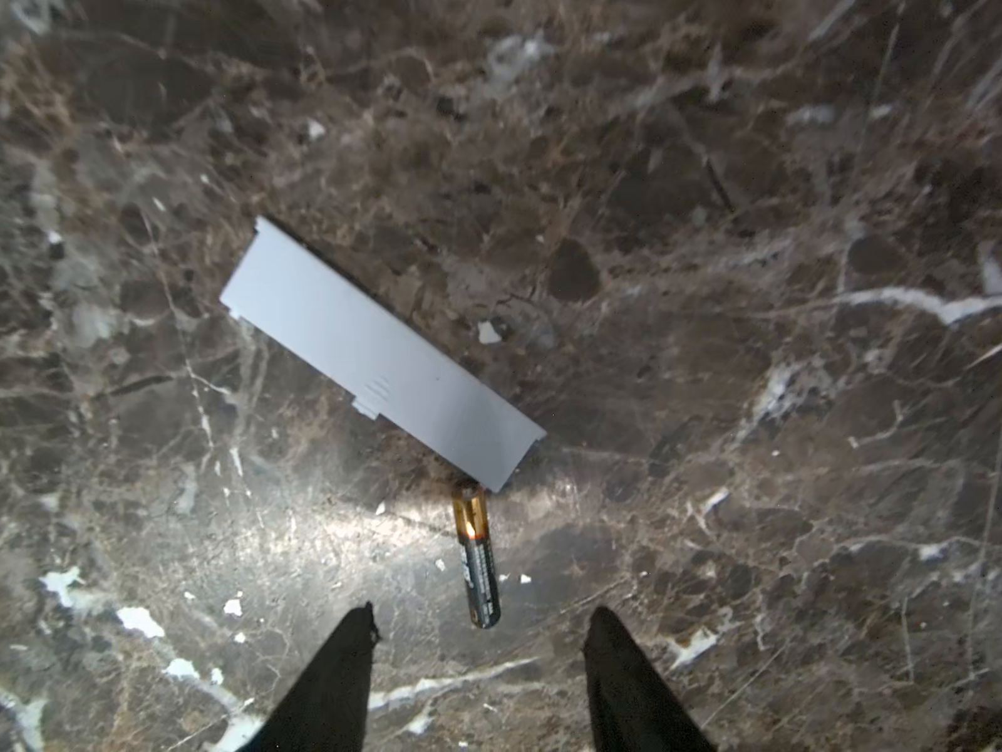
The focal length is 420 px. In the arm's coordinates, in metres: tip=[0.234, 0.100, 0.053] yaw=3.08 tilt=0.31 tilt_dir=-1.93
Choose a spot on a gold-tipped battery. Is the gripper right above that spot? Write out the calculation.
Gold-tipped battery: at (466, 494)
Spot straight below the gripper: (466, 537)
Gap right in the image ~ -0.001 m
Gap up in the image ~ 0.013 m
Image right, in the arm's axes = (cos(yaw), sin(yaw)) = (cos(3.08), sin(3.08)) = (-0.998, 0.062)
Image up, in the arm's axes = (-sin(yaw), cos(yaw)) = (-0.062, -0.998)
Move = gap right * image right + gap up * image up = -0.001 * (-0.998, 0.062) + 0.013 * (-0.062, -0.998) = (0.000, -0.013) m
Goal = tip + move = (0.234, 0.100) + (0.000, -0.013) = (0.234, 0.087) m
Distance to move = sqrt(0.000**2 + (-0.013)**2) = 0.013 m
Lined up (within 0.02 m)? 0.013 < 0.02, so yes
